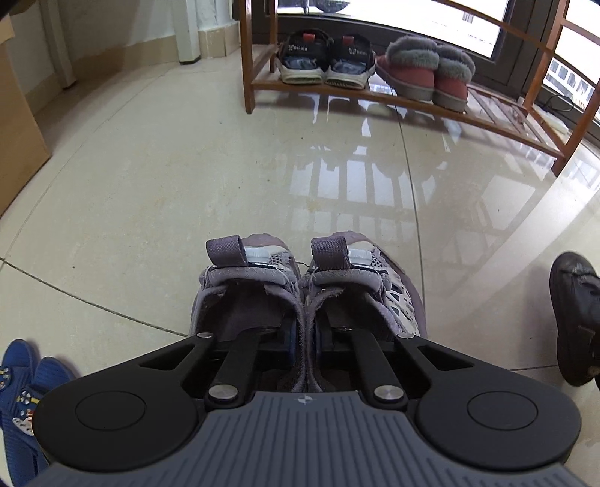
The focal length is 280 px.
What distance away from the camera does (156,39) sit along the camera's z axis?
596 mm

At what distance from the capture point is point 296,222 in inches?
12.28

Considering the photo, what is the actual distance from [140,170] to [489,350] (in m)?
0.505

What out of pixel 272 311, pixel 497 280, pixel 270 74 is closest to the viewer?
pixel 272 311

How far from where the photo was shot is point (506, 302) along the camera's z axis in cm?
26.5

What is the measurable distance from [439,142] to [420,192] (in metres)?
0.160

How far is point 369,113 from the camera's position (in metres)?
0.470

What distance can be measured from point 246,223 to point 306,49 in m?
0.296

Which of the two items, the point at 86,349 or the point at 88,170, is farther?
the point at 88,170

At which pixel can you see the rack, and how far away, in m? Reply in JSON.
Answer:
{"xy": [499, 112], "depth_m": 0.493}

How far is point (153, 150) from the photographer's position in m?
0.385

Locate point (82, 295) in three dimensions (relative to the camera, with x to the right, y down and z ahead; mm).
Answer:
(-254, 56, 239)

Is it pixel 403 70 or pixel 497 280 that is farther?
pixel 403 70

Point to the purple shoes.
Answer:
[306, 285]

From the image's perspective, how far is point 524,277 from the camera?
28.6 cm

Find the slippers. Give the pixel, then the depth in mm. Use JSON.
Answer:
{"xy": [428, 71], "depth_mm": 374}

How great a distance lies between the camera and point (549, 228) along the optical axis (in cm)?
34.2

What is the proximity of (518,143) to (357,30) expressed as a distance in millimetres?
559

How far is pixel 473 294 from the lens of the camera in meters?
0.270

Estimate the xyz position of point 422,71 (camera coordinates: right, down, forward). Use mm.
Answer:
(190, -290, 375)
